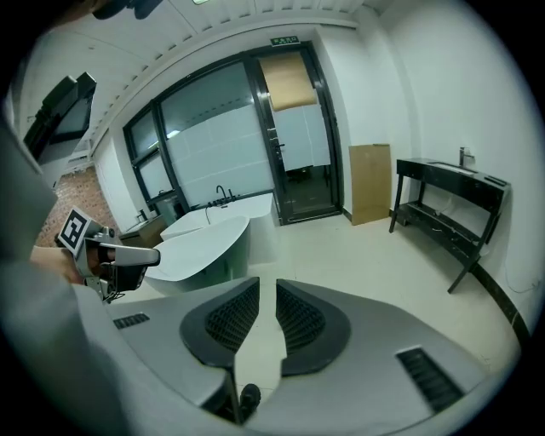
Question: I need to know which of the surface at (x=232, y=238) and the surface at (x=336, y=141) is farther from the camera.
Answer: The surface at (x=336, y=141).

Question: In terms of distance to the camera, which is greater: the surface at (x=180, y=227) or the surface at (x=288, y=218)?
Answer: The surface at (x=288, y=218).

Question: closer to camera: the surface at (x=160, y=287) or the surface at (x=306, y=156)?
Answer: The surface at (x=160, y=287).

